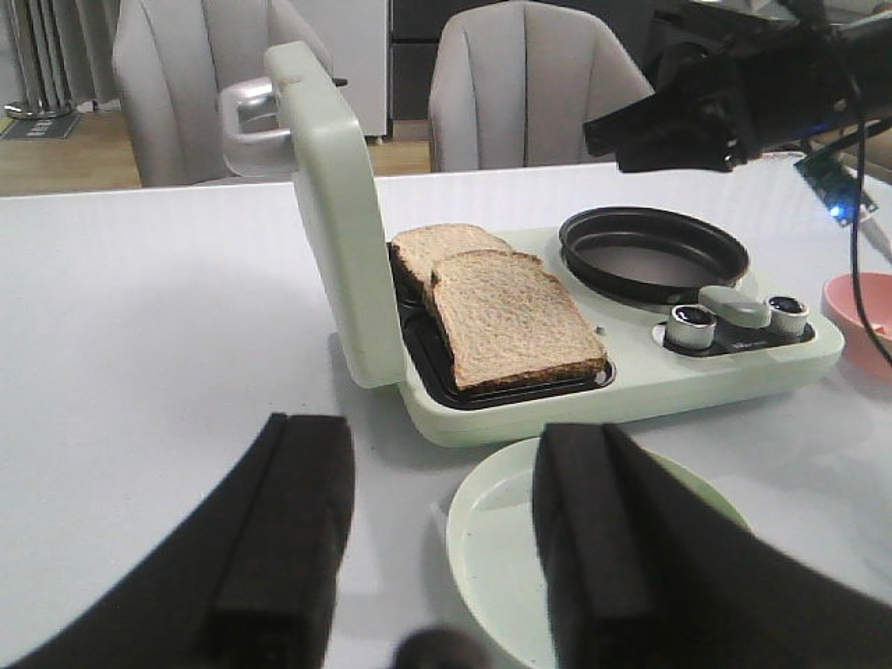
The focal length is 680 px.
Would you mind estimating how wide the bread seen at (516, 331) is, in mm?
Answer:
Probably around 104mm.
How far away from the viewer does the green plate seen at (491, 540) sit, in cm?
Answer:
Close to 41.5cm.
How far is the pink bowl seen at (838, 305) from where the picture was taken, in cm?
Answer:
I'd say 61.0cm.
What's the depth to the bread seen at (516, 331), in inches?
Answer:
That's 19.1in.
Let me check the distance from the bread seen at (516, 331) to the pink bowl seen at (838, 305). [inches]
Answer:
Somewhere around 12.7in.
